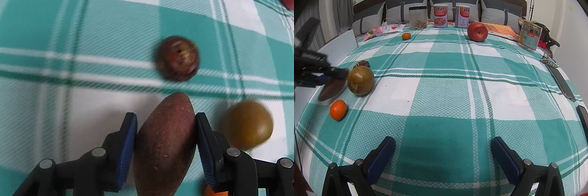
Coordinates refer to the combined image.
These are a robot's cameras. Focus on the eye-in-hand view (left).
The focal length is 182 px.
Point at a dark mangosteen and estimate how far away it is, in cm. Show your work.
Location: (178, 62)
Edges: (176, 35), (176, 81)
Span in pixels = 81 − 35 = 46 px
Real span ≈ 4.1 cm
Depth = focal length × real span ÷ span in pixels = 182 × 4.1 ÷ 46 = 16.2 cm
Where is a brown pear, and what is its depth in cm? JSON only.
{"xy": [248, 125], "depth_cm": 12.9}
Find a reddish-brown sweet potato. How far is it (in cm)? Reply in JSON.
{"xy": [164, 156], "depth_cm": 9.3}
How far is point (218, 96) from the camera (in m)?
0.175
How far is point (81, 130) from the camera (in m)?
0.124
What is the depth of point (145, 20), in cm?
18.1
